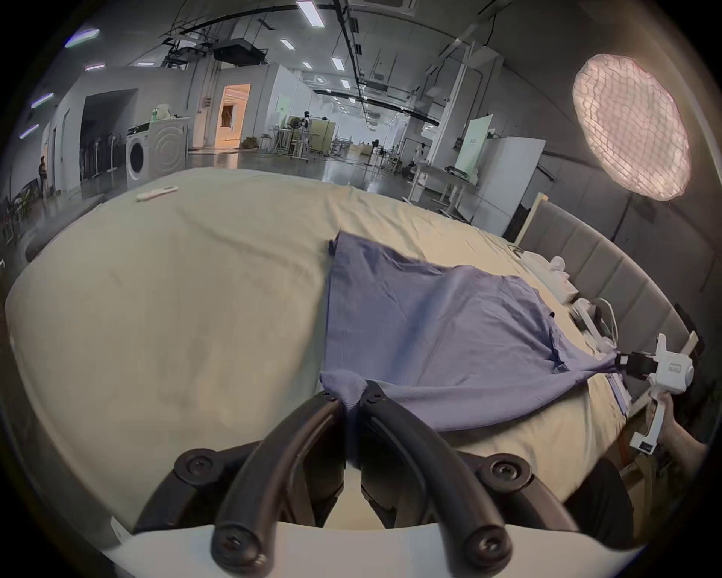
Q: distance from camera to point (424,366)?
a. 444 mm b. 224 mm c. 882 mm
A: b.
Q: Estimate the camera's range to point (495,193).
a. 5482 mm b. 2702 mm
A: b.
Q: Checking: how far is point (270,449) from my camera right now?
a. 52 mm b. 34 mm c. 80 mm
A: a.
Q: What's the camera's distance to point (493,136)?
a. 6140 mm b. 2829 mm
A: b.
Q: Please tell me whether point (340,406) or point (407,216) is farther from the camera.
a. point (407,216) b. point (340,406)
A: a.
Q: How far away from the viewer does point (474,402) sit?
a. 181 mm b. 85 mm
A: a.
